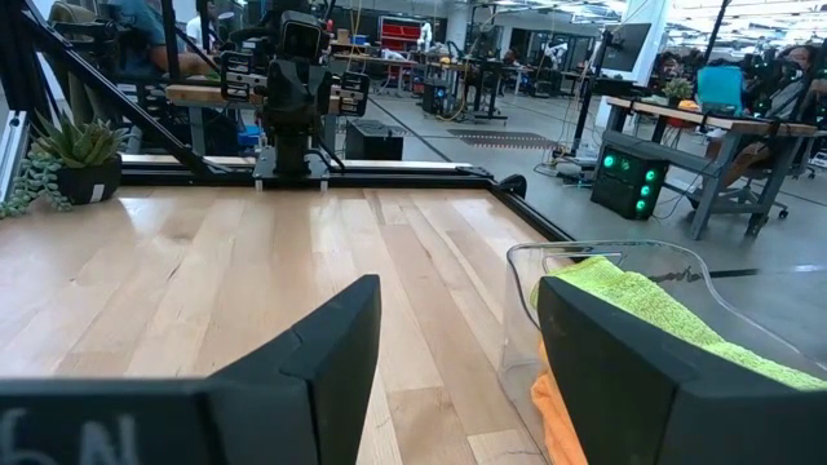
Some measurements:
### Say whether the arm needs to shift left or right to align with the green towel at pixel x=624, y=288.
Right.

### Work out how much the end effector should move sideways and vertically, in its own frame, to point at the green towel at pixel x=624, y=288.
12.8 cm right and 7.6 cm down.

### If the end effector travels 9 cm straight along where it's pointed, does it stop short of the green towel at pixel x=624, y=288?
Yes.

